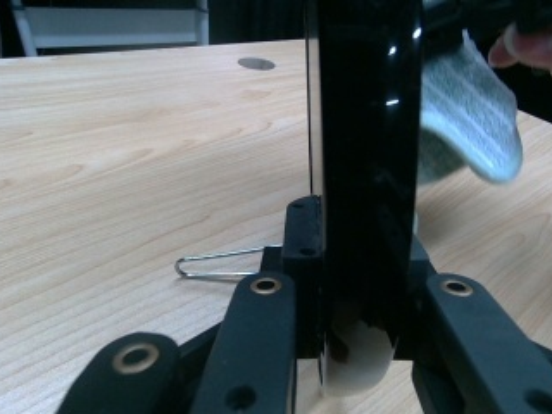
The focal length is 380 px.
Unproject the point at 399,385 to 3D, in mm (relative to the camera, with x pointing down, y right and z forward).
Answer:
(81, 56, 165)

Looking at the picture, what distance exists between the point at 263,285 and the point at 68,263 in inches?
6.47

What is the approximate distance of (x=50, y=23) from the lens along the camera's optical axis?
148.6cm

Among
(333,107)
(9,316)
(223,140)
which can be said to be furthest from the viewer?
(223,140)

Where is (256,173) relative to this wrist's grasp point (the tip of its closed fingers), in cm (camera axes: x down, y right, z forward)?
(-3.4, -3.2, 17.7)

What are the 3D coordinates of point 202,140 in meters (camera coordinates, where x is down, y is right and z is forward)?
(-0.056, -0.061, 0.320)

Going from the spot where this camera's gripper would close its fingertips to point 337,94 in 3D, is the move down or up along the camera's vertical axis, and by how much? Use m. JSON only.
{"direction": "up", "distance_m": 0.024}

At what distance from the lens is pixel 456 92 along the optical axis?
167mm

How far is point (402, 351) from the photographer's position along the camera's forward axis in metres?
0.08

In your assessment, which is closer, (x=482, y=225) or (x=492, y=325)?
(x=492, y=325)

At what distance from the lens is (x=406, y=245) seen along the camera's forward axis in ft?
0.21

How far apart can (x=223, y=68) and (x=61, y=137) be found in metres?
0.23

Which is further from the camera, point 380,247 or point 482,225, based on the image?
point 482,225

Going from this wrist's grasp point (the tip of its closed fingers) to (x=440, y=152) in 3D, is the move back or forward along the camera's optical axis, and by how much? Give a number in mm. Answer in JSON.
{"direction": "forward", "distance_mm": 68}

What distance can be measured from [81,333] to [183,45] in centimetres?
192.8

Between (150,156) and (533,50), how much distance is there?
9.83 inches

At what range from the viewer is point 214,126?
0.34 metres

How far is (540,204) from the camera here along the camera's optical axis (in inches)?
11.74

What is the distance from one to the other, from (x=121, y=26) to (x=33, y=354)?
5.824 feet

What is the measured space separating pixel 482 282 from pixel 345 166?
0.678 ft

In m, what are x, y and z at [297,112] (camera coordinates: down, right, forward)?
(-0.097, 0.023, 0.388)

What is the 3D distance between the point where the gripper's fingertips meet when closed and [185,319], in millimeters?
104

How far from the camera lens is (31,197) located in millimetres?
241

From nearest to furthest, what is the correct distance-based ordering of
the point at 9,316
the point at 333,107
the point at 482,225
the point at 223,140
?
the point at 333,107 → the point at 9,316 → the point at 482,225 → the point at 223,140

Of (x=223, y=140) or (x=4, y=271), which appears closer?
(x=4, y=271)

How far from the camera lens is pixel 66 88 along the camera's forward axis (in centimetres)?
36.8

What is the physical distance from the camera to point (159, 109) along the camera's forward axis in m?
0.36
